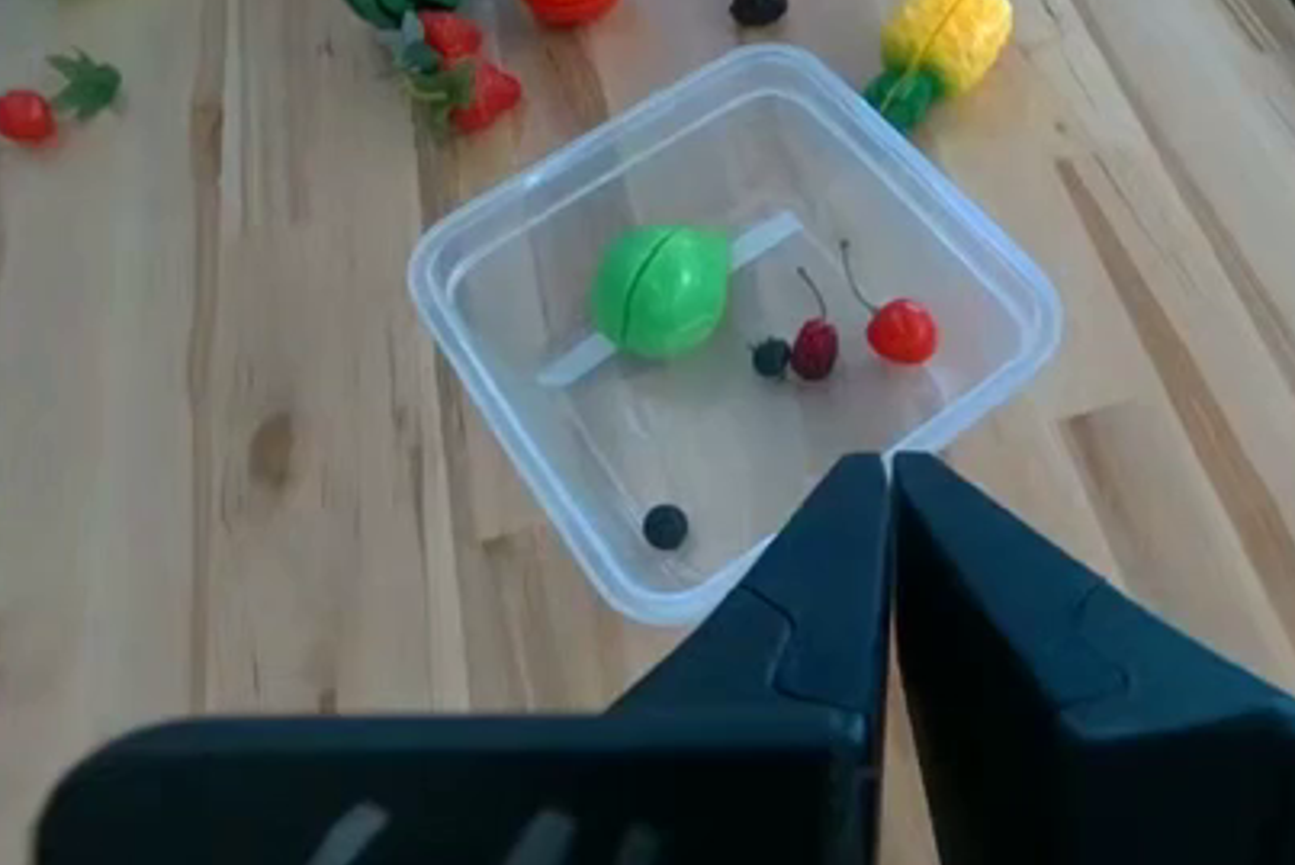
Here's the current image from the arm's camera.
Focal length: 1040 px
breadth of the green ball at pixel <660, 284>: 5.0 cm
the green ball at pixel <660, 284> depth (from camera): 37.6 cm
